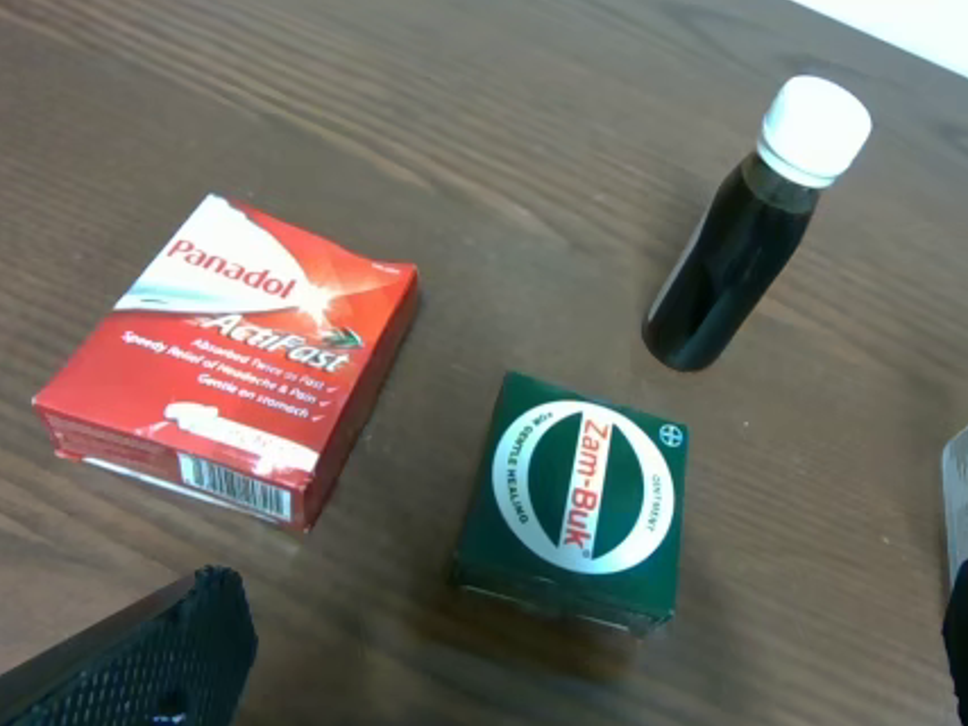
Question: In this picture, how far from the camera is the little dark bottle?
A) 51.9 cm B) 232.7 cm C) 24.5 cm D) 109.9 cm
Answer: C)

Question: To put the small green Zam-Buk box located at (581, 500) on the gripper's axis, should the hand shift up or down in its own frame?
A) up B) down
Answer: B)

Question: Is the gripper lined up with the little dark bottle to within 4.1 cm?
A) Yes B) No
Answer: B)

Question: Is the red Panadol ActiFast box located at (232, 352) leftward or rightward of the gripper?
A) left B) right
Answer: A)

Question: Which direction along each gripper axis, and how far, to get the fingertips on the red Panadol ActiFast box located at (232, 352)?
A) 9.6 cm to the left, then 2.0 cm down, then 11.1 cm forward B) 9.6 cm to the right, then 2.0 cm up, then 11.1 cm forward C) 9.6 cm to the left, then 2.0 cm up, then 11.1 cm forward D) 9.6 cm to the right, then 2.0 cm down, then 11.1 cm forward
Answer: A)

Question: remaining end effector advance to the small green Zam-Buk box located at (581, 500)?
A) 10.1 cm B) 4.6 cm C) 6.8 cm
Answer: A)

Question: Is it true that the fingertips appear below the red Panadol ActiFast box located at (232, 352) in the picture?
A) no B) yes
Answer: B)

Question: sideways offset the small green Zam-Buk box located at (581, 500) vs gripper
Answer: 0.1 cm to the right.

